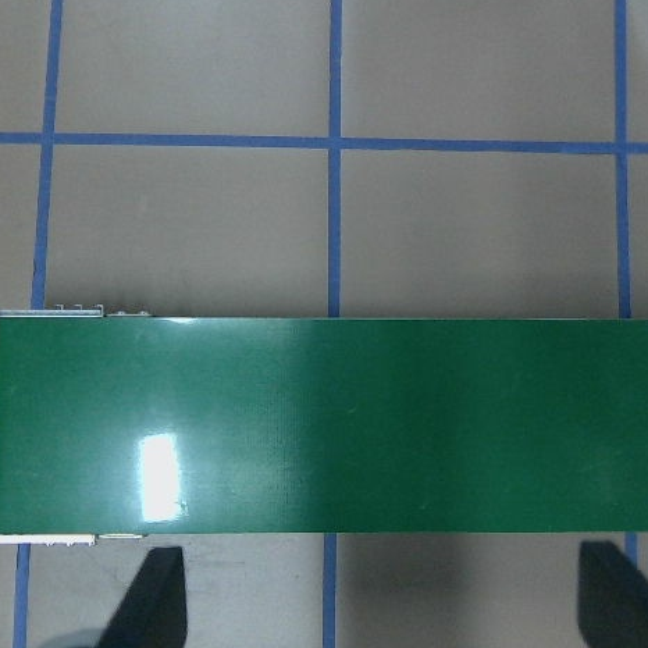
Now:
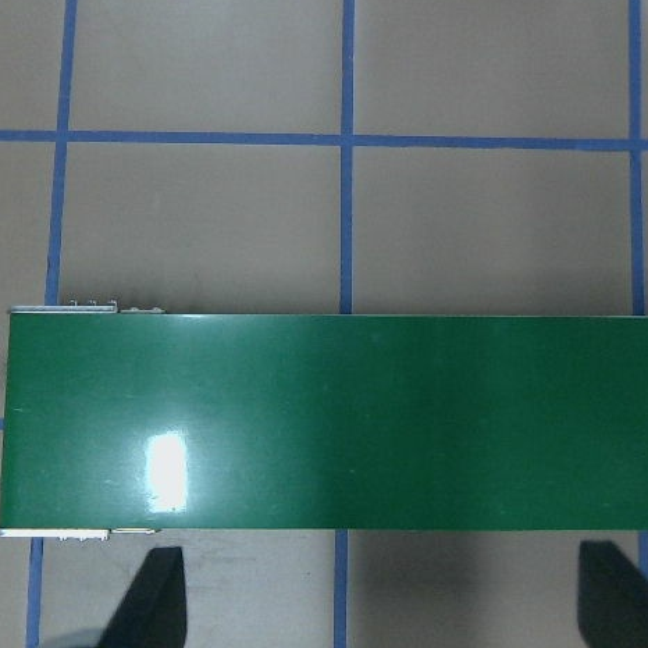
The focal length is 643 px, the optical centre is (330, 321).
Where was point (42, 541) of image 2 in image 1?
[29, 547]
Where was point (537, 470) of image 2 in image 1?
[526, 472]
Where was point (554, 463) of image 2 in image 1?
[542, 465]
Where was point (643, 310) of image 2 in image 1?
[629, 313]
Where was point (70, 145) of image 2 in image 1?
[56, 147]
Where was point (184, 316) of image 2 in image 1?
[172, 319]
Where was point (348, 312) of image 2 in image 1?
[336, 315]
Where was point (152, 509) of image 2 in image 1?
[140, 514]
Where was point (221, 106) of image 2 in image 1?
[210, 108]
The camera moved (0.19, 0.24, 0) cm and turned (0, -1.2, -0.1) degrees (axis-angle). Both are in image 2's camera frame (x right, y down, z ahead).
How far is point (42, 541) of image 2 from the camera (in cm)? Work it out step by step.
In image 1: (29, 547)
Lens distortion: small
Corrected for the turn = (29, 547) rotated by (0, 1.2, 0.1) degrees = (45, 544)
Disparity in x = 45 - 42 = 3 px, too small to triangulate
Depth ≈ 51.0 cm
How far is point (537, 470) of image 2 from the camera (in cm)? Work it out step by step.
In image 1: (526, 472)
Lens distortion: small
Corrected for the turn = (526, 472) rotated by (0, 1.2, 0.1) degrees = (541, 473)
Disparity in x = 541 - 537 = 4 px, too small to triangulate
Depth ≈ 44.8 cm
